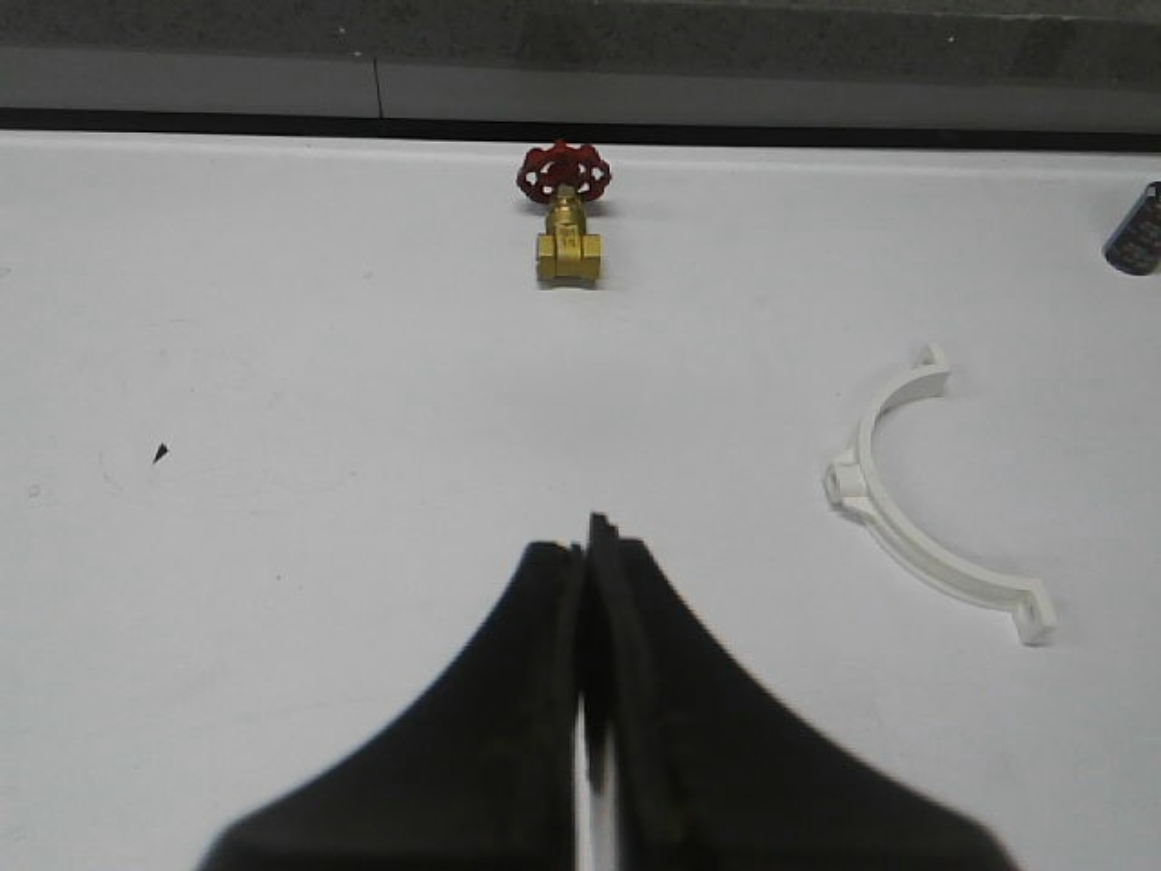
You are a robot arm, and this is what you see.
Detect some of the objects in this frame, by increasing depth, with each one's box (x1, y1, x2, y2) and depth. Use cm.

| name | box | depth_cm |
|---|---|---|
| small black plastic piece | [203, 544, 584, 871] | 6.8 |
| small black plastic piece | [582, 515, 1014, 871] | 6.8 |
| white curved plastic part | [824, 345, 1056, 644] | 39.8 |
| brass valve with red handle | [517, 140, 611, 281] | 49.0 |

